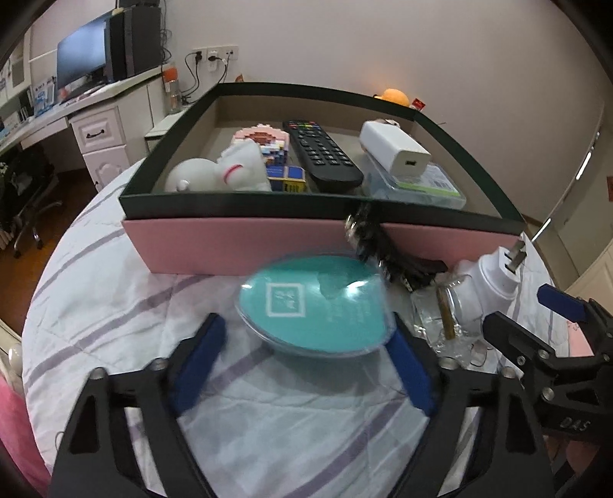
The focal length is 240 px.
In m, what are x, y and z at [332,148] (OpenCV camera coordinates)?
(0.030, -0.097, 0.204)

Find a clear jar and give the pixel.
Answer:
(444,310)

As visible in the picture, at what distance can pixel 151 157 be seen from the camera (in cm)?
11.4

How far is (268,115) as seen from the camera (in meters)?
0.266

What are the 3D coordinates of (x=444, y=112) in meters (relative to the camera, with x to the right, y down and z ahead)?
(0.910, -0.882, 1.094)

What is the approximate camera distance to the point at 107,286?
0.112 metres

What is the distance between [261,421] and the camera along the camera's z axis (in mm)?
87

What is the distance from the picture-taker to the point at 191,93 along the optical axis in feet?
3.254

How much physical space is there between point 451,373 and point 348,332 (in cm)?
4.6

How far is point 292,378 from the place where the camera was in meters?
0.103

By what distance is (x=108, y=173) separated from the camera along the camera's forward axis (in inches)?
30.55

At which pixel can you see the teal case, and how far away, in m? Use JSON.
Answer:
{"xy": [310, 306], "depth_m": 0.098}

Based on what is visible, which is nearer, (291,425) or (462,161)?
(291,425)

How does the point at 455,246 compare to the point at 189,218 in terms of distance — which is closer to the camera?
the point at 189,218

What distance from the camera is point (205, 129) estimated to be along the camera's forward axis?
21.2cm

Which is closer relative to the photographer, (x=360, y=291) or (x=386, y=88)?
(x=360, y=291)

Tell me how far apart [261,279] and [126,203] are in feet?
0.251

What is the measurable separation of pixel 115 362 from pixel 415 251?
185 mm

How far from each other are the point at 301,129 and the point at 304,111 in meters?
0.055

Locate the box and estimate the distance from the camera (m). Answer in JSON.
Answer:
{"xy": [245, 245], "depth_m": 0.115}
